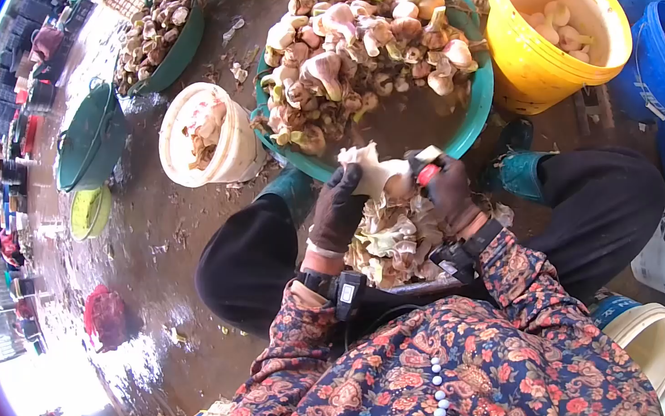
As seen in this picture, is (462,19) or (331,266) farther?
(462,19)

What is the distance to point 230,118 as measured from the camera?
0.58m

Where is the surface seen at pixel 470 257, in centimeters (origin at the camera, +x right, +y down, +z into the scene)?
(18.1, 6.9, 33.5)

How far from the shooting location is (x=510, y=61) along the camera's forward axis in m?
0.40

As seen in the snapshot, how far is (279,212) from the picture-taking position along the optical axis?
20.22 inches

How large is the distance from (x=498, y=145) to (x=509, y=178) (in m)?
0.15

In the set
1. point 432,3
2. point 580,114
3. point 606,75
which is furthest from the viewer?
point 580,114

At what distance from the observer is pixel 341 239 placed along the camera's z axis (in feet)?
1.31

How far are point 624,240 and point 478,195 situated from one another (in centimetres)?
42.2

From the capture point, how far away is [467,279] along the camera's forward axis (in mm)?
349

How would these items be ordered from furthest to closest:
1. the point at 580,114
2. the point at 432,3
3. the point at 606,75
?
1. the point at 580,114
2. the point at 432,3
3. the point at 606,75

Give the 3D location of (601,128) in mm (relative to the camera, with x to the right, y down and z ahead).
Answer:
(742, -220, 483)

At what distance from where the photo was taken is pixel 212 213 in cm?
88.0

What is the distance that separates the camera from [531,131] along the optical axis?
1.811 ft

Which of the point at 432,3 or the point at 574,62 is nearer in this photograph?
the point at 574,62

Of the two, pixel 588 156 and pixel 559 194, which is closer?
pixel 588 156

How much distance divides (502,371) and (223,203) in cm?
86.0

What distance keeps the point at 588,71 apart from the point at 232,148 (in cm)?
73.2

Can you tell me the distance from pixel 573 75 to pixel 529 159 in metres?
0.18

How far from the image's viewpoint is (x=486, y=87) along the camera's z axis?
0.48 m

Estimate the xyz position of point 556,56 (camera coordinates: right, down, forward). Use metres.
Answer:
(0.338, -0.240, 0.281)

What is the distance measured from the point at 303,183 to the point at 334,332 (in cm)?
30.6

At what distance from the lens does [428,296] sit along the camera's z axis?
520 mm
